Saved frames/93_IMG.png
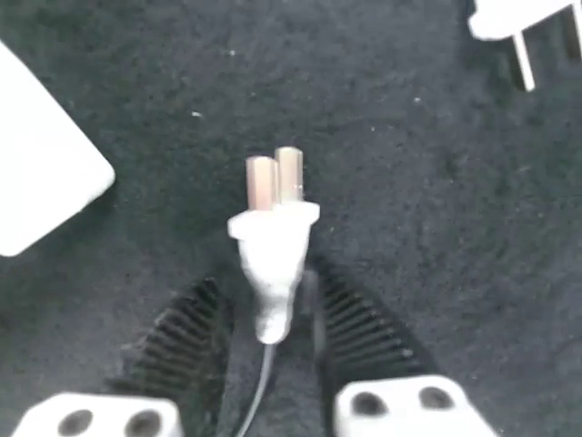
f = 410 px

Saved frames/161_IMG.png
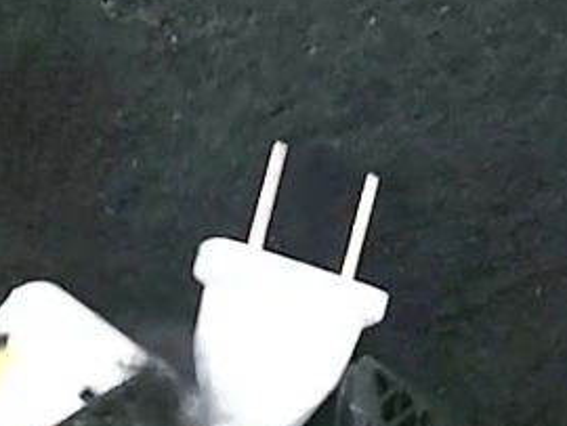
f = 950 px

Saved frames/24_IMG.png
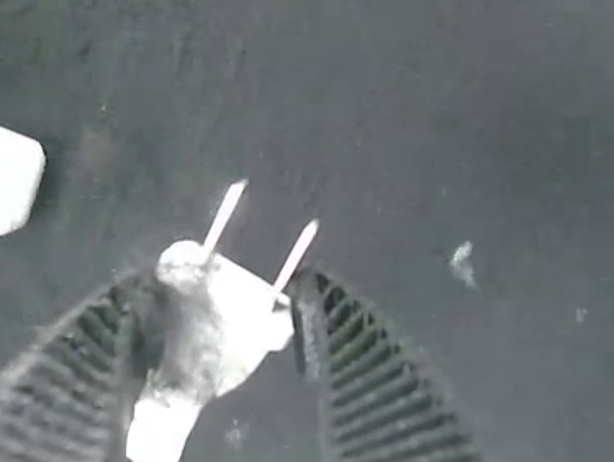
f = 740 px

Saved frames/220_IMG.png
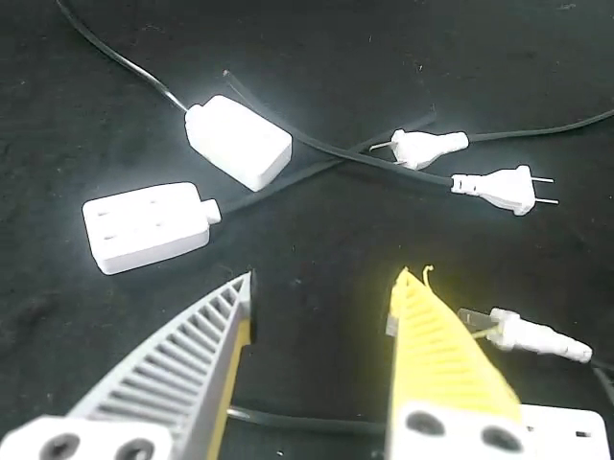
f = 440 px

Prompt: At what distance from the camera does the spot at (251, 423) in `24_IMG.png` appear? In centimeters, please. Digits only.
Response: 28.2

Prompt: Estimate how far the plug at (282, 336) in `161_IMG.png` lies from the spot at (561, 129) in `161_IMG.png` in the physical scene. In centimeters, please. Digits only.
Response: 5.0

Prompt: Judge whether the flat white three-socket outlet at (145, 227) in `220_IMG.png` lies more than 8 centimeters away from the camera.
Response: Yes

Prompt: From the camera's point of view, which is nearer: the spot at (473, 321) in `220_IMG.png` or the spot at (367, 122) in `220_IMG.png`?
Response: spot at (473, 321) in `220_IMG.png`

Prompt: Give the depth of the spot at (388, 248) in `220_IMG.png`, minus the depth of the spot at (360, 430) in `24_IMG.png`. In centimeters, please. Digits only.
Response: 11.6

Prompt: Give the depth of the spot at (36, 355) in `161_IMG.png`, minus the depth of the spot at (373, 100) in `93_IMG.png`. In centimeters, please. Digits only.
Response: 2.5

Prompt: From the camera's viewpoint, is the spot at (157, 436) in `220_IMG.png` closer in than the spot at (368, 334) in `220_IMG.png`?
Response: Yes

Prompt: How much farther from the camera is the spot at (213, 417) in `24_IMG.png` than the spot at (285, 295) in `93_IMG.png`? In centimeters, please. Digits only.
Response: 17.1

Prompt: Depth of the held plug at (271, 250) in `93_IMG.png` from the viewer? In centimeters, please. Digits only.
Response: 10.2

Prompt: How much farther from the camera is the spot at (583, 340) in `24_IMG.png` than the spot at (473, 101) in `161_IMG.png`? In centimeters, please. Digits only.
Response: 15.1

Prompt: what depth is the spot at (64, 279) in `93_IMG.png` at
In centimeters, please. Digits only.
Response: 12.3

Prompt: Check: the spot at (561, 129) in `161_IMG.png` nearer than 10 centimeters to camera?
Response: No

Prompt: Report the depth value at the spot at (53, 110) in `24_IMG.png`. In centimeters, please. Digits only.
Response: 25.5

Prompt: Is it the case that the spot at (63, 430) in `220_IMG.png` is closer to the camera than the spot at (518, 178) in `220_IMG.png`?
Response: Yes

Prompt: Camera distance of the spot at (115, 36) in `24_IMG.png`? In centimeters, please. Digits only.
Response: 25.1

